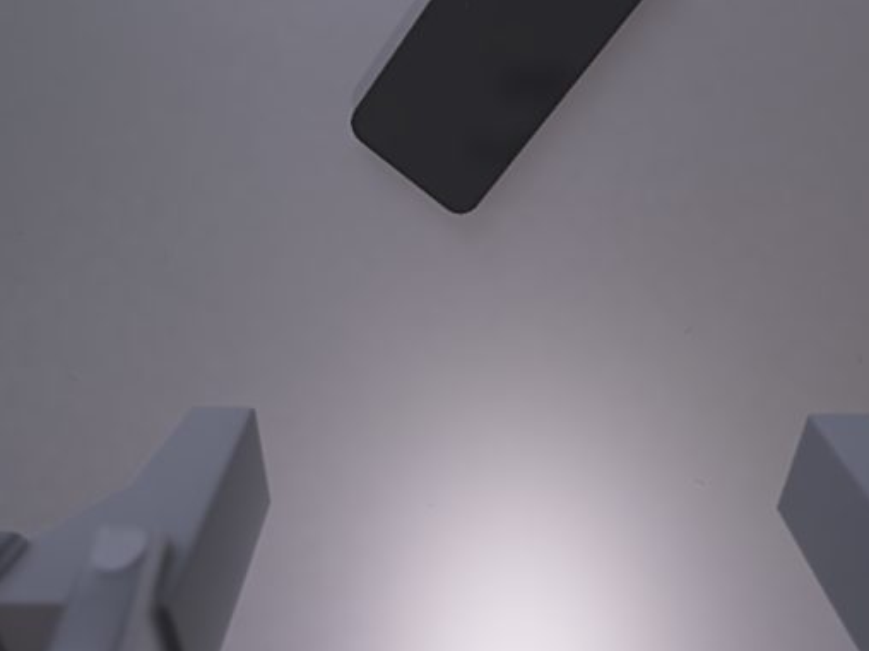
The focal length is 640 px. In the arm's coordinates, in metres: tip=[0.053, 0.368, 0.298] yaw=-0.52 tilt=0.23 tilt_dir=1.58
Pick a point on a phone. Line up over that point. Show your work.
Phone: at (512, 29)
Going straight down, the gripper lands at: (531, 191)
Error right in the picture: about -0.011 m
Error up in the picture: about 0.072 m
Picture right, in the arm's axes = (cos(yaw), sin(yaw)) = (cos(-0.52), sin(-0.52)) = (0.868, -0.497)
Picture up, in the arm's axes = (-sin(yaw), cos(yaw)) = (0.497, 0.868)
Move = error right * picture right + error up * picture up = -0.011 * (0.868, -0.497) + 0.072 * (0.497, 0.868) = (0.026, 0.068) m
Target = tip + move = (0.053, 0.368) + (0.026, 0.068) = (0.079, 0.436) m
Length of the move = sqrt(0.026^2 + 0.068^2) = 0.073 m
Lined up to begin with (within 0.02 m)? 0.073 >= 0.02, so no
